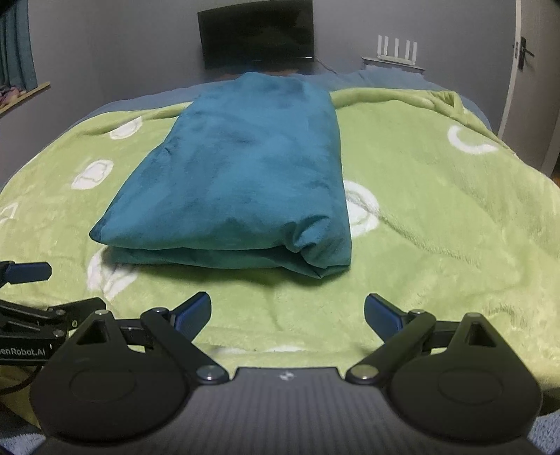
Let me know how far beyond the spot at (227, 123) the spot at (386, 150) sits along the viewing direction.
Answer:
From the viewpoint, the spot at (386, 150) is farther than the spot at (227, 123) by approximately 6.4 centimetres.
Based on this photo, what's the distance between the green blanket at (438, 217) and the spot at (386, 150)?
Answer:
The distance from the green blanket at (438, 217) to the spot at (386, 150) is 17.7 centimetres.
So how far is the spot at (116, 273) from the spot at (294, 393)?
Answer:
A straight line from the spot at (116, 273) to the spot at (294, 393) would be 32.3 centimetres long.
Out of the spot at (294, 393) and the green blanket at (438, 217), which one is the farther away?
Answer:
Between the spot at (294, 393) and the green blanket at (438, 217), the greater distance from the camera belongs to the green blanket at (438, 217).
